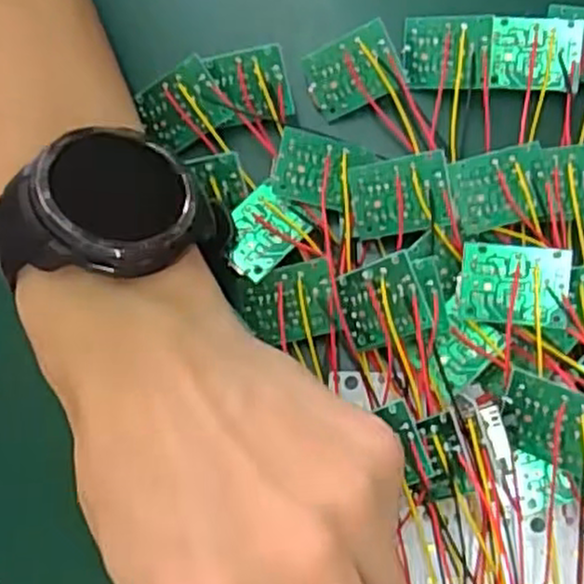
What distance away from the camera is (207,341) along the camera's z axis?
0.219 meters

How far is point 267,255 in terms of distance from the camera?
0.857ft

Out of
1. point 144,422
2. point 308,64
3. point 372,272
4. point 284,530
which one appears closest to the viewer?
point 284,530

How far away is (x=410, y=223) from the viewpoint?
252 mm

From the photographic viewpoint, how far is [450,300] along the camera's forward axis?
0.811 ft

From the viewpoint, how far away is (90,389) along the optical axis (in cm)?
21.1

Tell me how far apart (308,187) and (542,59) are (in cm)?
10.0

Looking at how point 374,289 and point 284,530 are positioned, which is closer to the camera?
point 284,530

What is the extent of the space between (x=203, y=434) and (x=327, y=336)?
0.071 m

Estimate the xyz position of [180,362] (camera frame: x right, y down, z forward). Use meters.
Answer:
(-0.031, 0.020, 0.212)

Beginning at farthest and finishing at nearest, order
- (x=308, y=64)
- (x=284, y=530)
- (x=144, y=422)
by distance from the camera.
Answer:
(x=308, y=64)
(x=144, y=422)
(x=284, y=530)

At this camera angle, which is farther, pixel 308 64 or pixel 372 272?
pixel 308 64

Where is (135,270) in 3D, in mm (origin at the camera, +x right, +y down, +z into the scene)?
(-44, -7, 213)

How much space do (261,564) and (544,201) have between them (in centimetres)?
15.4

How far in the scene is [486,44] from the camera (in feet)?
0.852

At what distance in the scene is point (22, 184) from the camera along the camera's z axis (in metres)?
0.213

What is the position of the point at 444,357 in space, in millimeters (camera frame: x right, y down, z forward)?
(51, 22, 242)

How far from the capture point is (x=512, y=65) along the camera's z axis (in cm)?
26.4

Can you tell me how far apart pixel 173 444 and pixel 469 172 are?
13.3 centimetres

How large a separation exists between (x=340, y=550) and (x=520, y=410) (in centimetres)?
8.1

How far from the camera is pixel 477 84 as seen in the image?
265 millimetres

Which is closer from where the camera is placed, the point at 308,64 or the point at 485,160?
the point at 485,160

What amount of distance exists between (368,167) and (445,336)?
0.213ft
